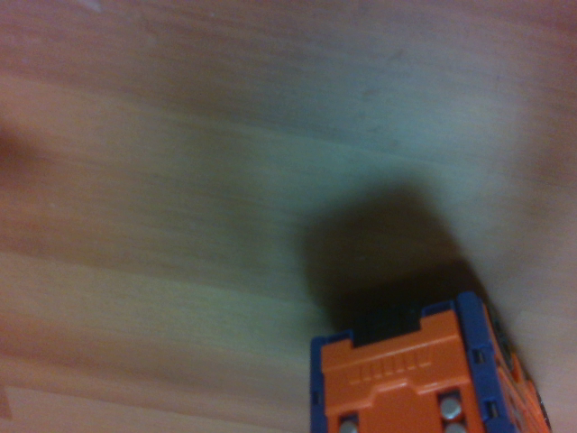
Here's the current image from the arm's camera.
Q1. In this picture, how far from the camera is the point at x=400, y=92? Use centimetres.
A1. 12.6

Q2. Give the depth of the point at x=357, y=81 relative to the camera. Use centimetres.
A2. 12.5

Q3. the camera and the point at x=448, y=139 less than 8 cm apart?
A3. No

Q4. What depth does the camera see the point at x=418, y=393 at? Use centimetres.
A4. 12.9

